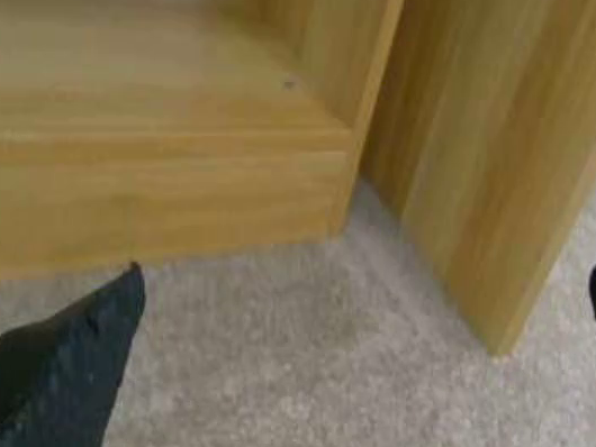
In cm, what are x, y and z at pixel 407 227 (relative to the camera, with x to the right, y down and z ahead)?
(11.8, 0.4, 57.7)

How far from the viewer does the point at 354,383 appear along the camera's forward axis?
1.436 ft

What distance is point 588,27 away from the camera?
394 mm

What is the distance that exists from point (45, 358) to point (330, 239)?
465 mm

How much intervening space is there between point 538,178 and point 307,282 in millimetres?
209

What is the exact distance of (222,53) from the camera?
1.749ft

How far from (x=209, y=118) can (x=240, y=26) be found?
15.4cm

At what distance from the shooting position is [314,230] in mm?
537

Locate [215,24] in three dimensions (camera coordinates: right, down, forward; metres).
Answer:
(-0.082, -0.150, 0.568)

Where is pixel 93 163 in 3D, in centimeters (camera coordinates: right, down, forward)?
(-14.7, -3.2, 40.6)

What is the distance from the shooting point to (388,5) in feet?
1.460

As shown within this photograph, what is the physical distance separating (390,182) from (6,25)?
371mm

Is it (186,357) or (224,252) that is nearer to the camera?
(186,357)

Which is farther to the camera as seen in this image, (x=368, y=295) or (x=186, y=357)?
(x=368, y=295)

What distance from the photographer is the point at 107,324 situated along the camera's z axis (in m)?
0.105

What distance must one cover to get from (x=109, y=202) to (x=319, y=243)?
8.01 inches

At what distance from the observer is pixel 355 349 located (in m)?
0.462

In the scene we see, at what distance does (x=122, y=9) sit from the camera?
53.3cm

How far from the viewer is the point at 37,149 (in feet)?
1.253

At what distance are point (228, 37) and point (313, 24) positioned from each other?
0.290 ft

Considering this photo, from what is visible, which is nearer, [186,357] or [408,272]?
[186,357]
